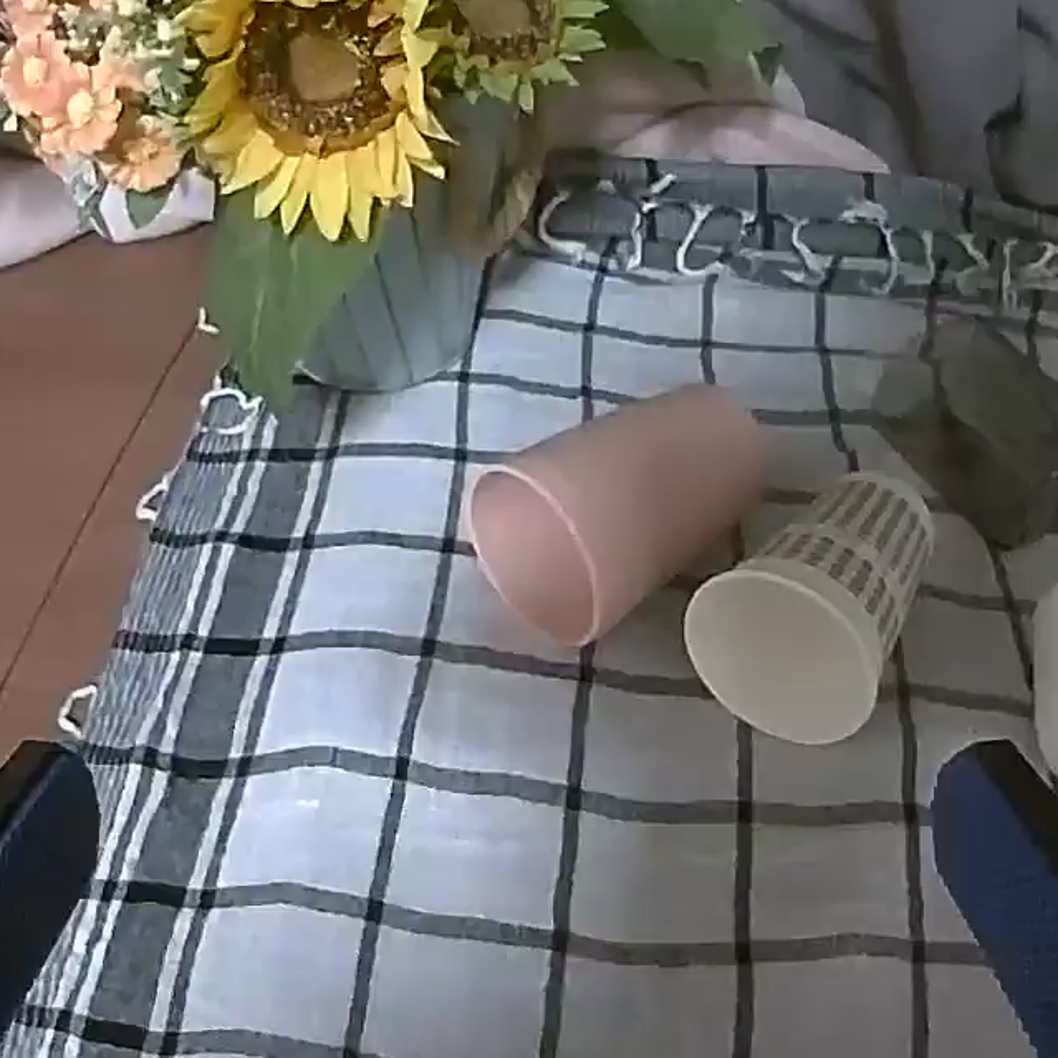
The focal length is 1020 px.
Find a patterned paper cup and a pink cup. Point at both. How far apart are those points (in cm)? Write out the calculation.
Patterned paper cup: at (818, 605), depth ~ 31.3 cm
Pink cup: at (611, 505), depth ~ 35.1 cm
Difference in the image plane ~ 7.0 cm
Depth difference = 35.1 - 31.3 = 3.8 cm
Total distance = sqrt(difference in the image plane**2 + depth difference**2) = sqrt(7.0**2 + 3.8**2) = 8.0 cm
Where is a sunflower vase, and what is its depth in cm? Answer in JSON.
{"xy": [363, 83], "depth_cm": 30.6}
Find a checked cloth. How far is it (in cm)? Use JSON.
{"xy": [529, 994], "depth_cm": 28.8}
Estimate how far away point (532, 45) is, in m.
0.31
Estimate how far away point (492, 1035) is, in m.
0.28
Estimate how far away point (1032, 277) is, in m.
0.53
